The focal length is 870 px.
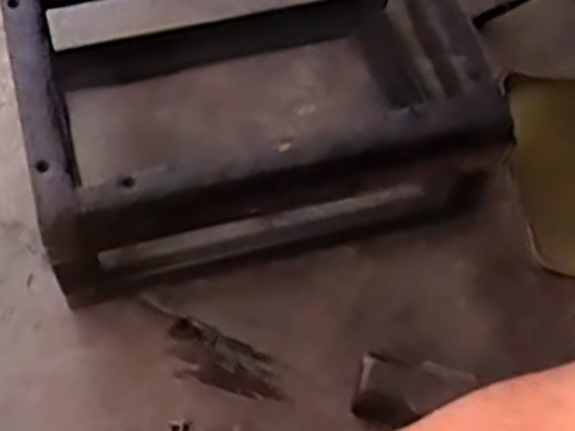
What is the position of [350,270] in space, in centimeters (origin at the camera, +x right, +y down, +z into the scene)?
(5.3, 4.6, 75.4)

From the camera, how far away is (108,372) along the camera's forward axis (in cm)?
68.6

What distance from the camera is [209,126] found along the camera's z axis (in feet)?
2.800

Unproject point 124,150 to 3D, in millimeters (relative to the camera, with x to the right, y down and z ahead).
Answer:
(-146, -58, 769)

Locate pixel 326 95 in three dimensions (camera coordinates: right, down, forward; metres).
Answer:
(0.038, -0.120, 0.876)

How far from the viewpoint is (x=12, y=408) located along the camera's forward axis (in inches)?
26.30

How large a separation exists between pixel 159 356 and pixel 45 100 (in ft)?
0.735

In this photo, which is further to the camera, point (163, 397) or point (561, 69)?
point (561, 69)

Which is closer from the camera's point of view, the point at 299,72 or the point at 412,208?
the point at 412,208

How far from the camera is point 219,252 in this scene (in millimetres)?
758

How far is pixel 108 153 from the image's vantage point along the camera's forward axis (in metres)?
0.772

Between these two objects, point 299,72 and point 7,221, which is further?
point 299,72

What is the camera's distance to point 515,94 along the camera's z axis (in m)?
0.875

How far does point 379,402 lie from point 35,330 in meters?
0.283

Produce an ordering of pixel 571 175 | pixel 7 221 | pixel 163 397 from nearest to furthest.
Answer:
pixel 163 397, pixel 7 221, pixel 571 175

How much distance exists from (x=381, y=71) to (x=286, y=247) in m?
0.242

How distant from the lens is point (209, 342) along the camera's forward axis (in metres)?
0.718

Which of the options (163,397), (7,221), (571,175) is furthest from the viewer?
(571,175)

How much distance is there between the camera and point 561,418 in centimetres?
28.8

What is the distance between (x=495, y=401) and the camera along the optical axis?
306mm

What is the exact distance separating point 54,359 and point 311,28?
427 mm

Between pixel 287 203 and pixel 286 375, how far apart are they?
0.472 ft

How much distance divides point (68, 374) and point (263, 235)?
0.677ft
